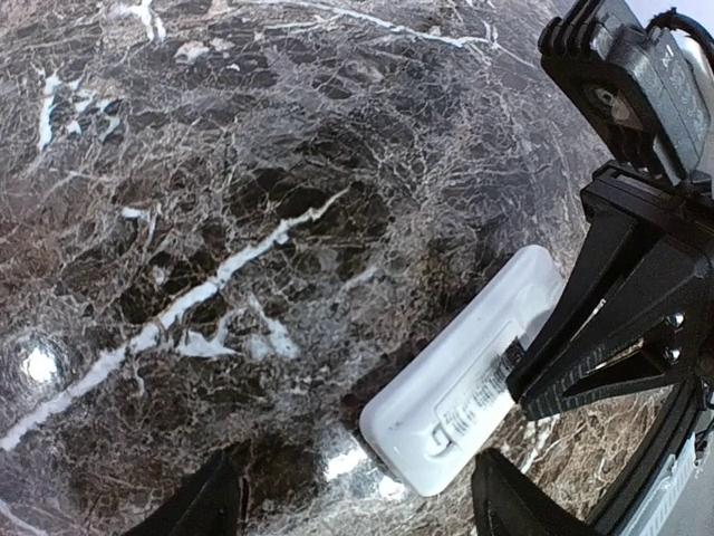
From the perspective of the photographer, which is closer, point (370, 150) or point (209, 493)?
point (209, 493)

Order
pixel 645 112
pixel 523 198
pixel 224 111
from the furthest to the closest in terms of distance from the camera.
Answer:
1. pixel 523 198
2. pixel 224 111
3. pixel 645 112

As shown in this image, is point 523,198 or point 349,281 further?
point 523,198

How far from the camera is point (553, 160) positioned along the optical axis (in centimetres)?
23.0

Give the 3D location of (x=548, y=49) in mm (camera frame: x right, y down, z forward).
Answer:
(52, -57, 79)

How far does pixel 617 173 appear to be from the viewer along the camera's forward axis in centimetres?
13.4

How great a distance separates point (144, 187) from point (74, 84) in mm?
64

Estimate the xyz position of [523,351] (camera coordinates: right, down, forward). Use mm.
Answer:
(78, 36, 154)

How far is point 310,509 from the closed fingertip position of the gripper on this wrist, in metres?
0.055

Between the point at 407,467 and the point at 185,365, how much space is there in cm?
8.8

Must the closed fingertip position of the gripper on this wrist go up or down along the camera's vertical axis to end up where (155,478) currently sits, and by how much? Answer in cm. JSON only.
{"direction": "down", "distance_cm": 2.0}

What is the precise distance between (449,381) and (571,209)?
16.6cm

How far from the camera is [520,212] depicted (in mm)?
203

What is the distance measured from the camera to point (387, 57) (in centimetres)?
19.0

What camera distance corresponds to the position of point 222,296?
0.133m

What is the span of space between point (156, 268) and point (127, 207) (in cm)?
2.7

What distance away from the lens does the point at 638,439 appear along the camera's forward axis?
0.219m

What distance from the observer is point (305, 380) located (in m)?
0.139

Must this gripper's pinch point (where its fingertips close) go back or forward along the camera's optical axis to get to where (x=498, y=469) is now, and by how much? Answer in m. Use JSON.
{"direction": "back", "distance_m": 0.017}

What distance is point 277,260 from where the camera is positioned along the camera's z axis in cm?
14.4

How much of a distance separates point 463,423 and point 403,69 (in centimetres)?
18.0

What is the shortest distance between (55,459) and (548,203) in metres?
0.281

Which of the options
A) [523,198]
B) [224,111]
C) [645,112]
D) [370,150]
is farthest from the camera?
[523,198]

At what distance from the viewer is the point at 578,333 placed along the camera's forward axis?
0.371 feet

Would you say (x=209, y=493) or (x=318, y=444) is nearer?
(x=209, y=493)

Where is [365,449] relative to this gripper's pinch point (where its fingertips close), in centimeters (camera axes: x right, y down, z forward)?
(0.5, 1.7, 4.9)

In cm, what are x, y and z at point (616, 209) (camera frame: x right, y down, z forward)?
(10.2, -2.3, 11.9)
